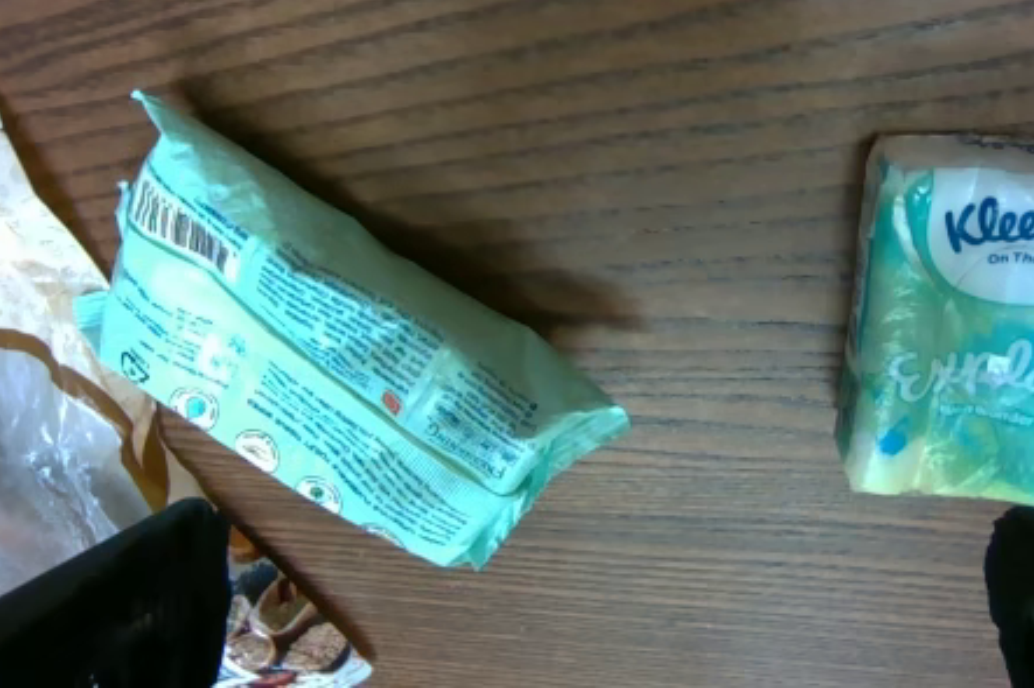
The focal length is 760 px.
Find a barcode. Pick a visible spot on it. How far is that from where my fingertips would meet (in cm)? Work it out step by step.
Where the fingertips would meet: at (624, 543), depth ≈ 9.5 cm
Barcode: at (157, 213), depth ≈ 16.2 cm
Ahead = object depth - fingertip depth = 16.2 - 9.5 = 6.7 cm
Right of the fingertips ≈ -10.1 cm
Down from the fingertips ≈ -4.6 cm
Straight-line distance = √(ahead² + right² + down²) = √(6.7² + (-10.1)² + (-4.6)²) = 13.0 cm
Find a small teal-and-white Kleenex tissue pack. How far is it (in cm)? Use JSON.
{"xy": [1018, 229], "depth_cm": 13.4}
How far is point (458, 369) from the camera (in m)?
0.163
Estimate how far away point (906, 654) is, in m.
0.222
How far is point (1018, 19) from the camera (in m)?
0.143
